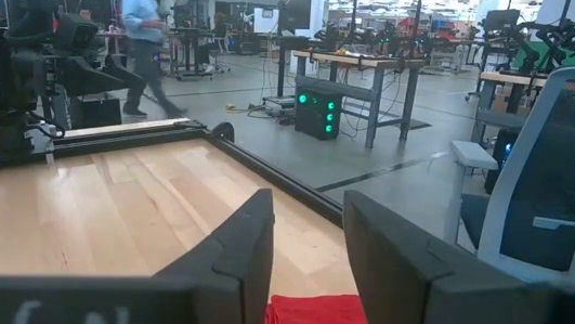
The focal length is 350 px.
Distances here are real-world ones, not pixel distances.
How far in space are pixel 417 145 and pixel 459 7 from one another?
2.038m

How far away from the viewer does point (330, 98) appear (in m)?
3.651

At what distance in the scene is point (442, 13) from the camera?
4482 millimetres

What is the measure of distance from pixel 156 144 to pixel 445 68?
5018 millimetres

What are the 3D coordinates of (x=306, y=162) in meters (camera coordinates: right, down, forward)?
(0.168, -0.002, 3.146)

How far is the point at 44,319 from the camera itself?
3.4 centimetres

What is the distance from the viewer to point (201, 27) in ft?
15.823

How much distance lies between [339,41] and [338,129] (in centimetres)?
92.3

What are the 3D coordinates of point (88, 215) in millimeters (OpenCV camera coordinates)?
(-274, 73, 467)

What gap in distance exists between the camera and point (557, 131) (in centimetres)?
97.3

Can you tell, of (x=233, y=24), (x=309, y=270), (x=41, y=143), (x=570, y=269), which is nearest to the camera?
(x=309, y=270)

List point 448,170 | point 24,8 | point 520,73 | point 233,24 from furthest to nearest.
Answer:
point 233,24 > point 448,170 > point 520,73 > point 24,8

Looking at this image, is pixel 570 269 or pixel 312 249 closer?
pixel 312 249

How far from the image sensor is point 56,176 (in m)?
0.567

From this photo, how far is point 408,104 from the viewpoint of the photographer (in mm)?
3931

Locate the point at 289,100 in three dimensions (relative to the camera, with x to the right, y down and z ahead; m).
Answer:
(0.021, -0.807, 4.562)

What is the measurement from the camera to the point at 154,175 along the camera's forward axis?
1.982ft

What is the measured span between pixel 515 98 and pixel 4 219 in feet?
11.260

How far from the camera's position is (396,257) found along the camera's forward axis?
0.235ft

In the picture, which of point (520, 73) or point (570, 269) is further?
point (520, 73)

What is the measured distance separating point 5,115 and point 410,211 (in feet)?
7.624

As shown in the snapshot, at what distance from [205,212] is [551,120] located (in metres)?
0.958

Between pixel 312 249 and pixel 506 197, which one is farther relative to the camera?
pixel 506 197
